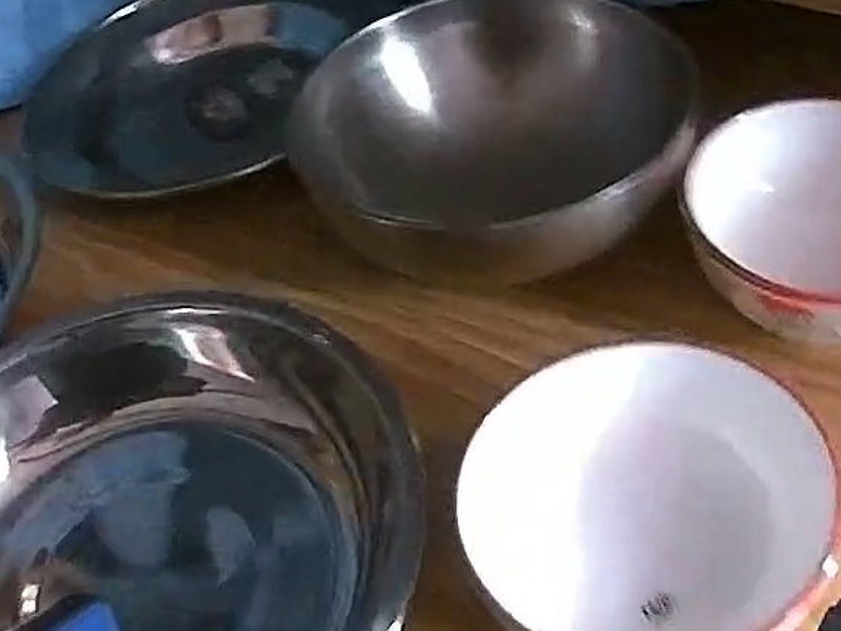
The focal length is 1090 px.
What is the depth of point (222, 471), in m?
0.296
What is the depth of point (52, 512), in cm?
29.8
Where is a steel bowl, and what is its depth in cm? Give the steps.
Position in the image: (489, 135)
Endpoints: (288, 135), (694, 135)
Size in pixels = 694 − 288 = 406 px
Physical size ≈ 12.3 cm
Distance from the camera = focal length × physical size ÷ size in pixels = 1090 × 12.3 ÷ 406 = 33.0 cm
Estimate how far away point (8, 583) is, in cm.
28.4
